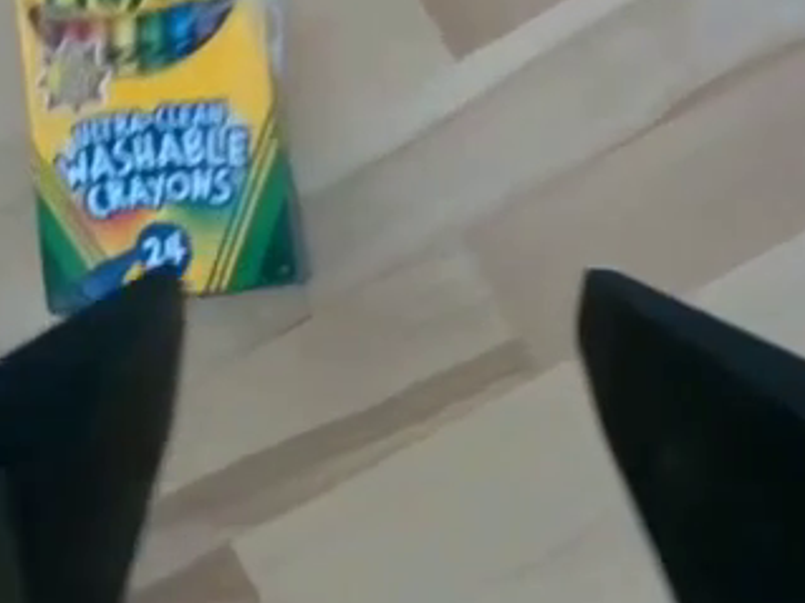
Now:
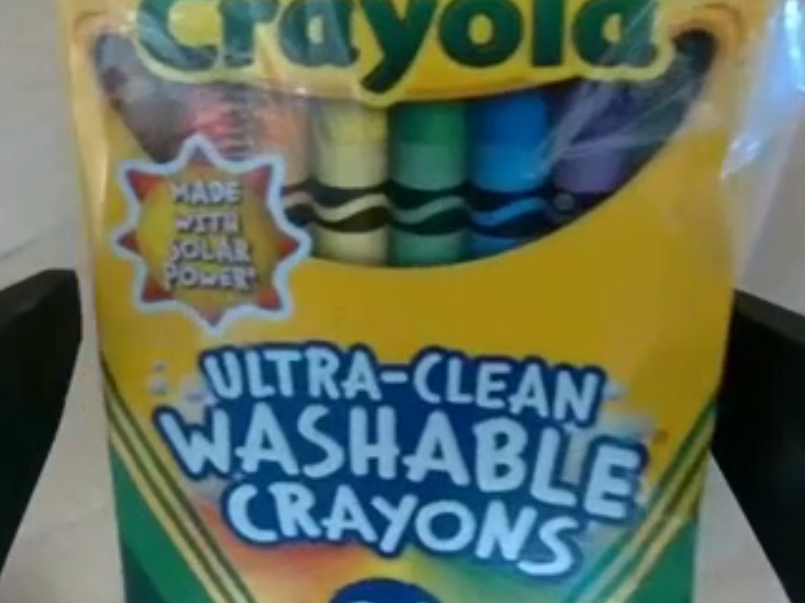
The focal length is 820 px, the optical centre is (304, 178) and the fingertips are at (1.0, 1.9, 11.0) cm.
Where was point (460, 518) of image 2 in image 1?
[183, 181]
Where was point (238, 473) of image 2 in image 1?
[90, 181]
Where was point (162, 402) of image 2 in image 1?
[58, 153]
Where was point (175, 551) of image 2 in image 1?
[63, 231]
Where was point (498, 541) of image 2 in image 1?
[200, 189]
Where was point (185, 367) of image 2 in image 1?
[66, 135]
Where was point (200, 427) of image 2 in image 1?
[74, 162]
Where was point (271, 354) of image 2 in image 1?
[101, 120]
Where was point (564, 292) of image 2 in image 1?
[205, 70]
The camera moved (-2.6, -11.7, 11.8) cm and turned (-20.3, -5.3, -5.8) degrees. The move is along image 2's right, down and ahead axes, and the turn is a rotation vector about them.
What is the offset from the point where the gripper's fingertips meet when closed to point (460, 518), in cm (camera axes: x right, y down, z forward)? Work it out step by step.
Match in image 1: (183, 181)
Lens distortion: small
Corrected for the turn = (183, 181) rotated by (20.3, 5.3, 5.8) degrees = (271, -130)
Disparity in y = -130 - 518 = -648 px
Pixels from centre = -130 - 178 = -308 px
Depth = (focal length * move down - pixels from centre * move ahead) / disparity = (820 * (-11.7) - (-308) * 11.8) / (-648) = (-9594 - (-3634.4)) / (-648) = -5959.6 / (-648) = 9.2 cm
Right of the camera = (x - centre x) * depth / focal length = (460 - 304) * 9.2 / 820 = 1.8 cm
Down from the camera = (y - centre y) * depth / focal length = (518 - 178) * 9.2 / 820 = 3.8 cm
Offset = (right, down, depth) - fingertips = (1.8, 3.8, 9.2) - (1.0, 1.9, 11.0) = (0.8, 1.9, -1.8) cm
Is that point where the fingertips would close? maybe
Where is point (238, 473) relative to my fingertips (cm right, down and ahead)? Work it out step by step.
Match in image 1: (90, 181)
Lens distortion: small
Corrected for the turn = (90, 181) rotated by (20.3, 5.3, 5.8) degrees = (174, -138)
Disparity in y = -138 - 473 = -611 px
Pixels from centre = -138 - 178 = -316 px
Depth = (focal length * move down - pixels from centre * move ahead) / disparity = (820 * (-11.7) - (-316) * 11.8) / (-611) = (-9594 - (-3728.8)) / (-611) = -5865.2 / (-611) = 9.6 cm
Right of the camera = (x - centre x) * depth / focal length = (238 - 304) * 9.6 / 820 = -0.8 cm
Down from the camera = (y - centre y) * depth / focal length = (473 - 178) * 9.6 / 820 = 3.5 cm
Offset = (right, down, depth) - fingertips = (-0.8, 3.5, 9.6) - (1.0, 1.9, 11.0) = (-1.8, 1.6, -1.4) cm
Is that point where the fingertips would close? yes
